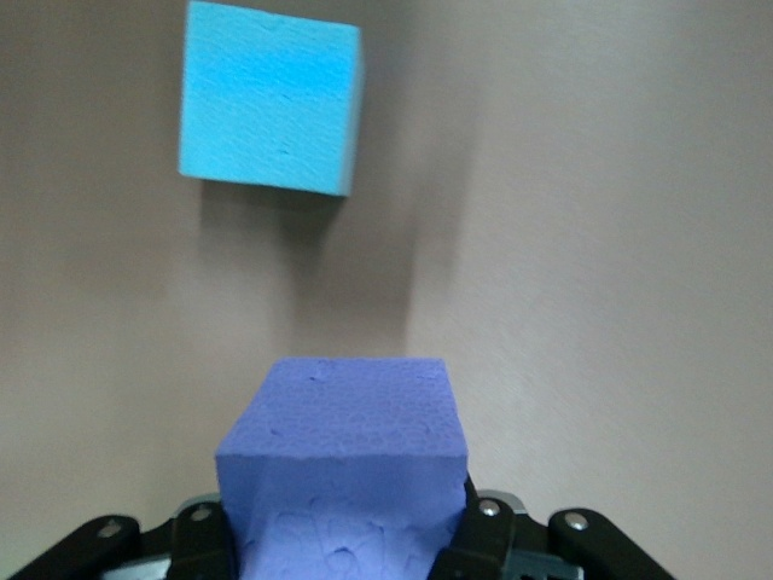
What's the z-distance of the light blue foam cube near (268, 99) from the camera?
about 16.4 centimetres
